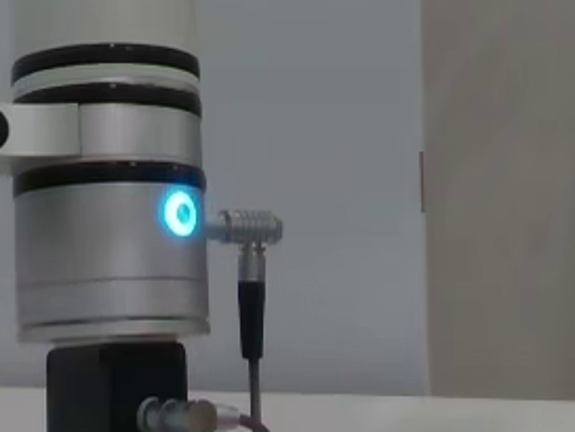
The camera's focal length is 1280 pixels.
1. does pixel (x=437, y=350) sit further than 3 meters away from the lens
nope
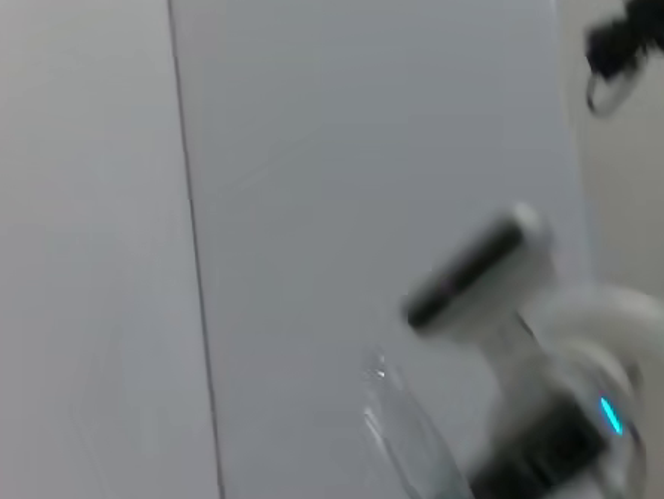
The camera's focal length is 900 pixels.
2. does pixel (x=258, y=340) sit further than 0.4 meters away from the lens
yep
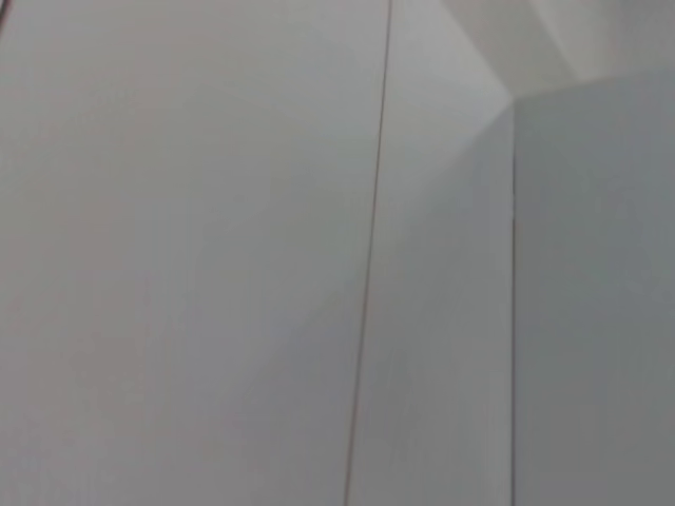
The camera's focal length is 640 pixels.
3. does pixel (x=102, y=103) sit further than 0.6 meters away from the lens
nope
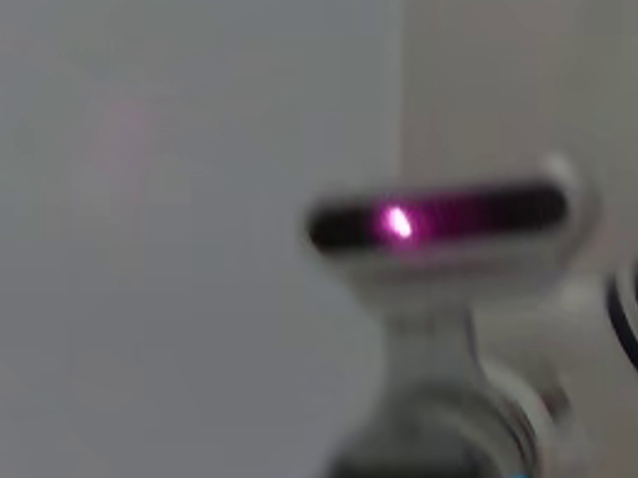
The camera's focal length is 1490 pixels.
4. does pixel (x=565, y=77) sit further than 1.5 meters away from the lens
yep
